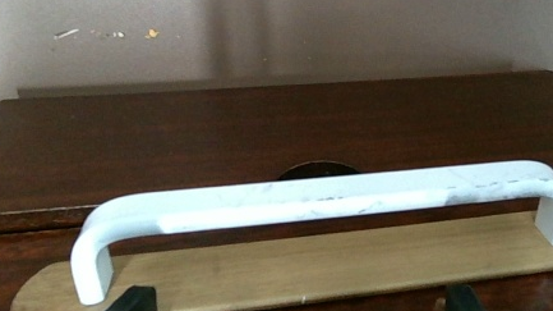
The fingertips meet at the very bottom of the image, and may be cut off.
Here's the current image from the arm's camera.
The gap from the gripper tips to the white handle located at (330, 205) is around 1.5 inches.
